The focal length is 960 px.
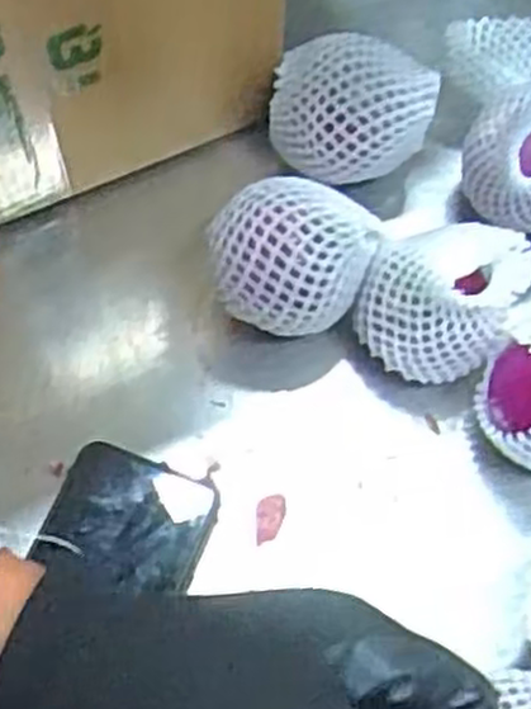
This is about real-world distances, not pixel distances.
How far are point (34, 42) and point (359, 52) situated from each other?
174 mm

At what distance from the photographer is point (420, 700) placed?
262 millimetres

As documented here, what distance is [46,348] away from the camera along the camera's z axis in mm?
544

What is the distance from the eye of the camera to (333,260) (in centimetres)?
48.3

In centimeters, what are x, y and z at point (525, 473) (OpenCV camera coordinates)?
(13.9, 6.4, 50.6)

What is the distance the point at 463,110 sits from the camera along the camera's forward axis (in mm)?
606

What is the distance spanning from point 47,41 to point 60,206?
0.139m

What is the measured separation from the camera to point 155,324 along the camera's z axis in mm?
550

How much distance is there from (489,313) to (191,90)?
0.703 feet

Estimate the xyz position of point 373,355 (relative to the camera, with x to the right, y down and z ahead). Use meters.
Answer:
(0.058, 0.001, 0.514)

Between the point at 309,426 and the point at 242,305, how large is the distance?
0.255 ft

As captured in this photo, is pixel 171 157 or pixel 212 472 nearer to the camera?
pixel 212 472

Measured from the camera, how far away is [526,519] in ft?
1.630

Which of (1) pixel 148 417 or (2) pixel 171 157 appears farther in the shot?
(2) pixel 171 157

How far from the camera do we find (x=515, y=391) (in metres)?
0.474

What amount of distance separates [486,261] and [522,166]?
60 millimetres

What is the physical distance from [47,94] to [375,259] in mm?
182

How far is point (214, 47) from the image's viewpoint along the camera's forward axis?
532 millimetres

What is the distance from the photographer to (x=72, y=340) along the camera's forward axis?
546 mm

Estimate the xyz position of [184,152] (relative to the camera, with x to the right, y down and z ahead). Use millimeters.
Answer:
(-49, -121, 589)
